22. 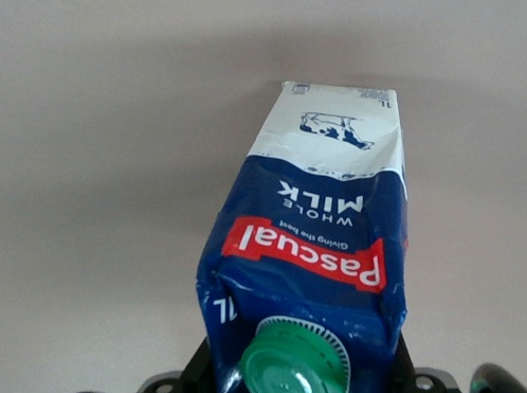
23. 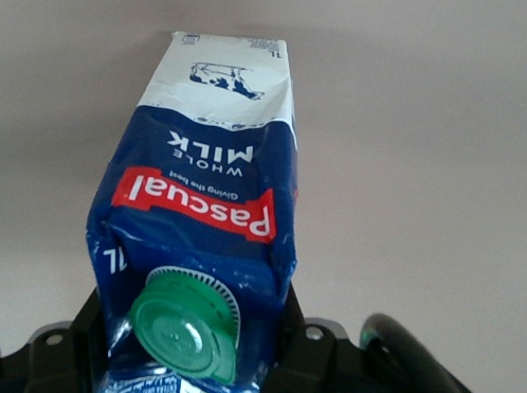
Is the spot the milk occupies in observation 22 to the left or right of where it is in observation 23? right
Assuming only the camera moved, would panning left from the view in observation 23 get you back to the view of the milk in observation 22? yes
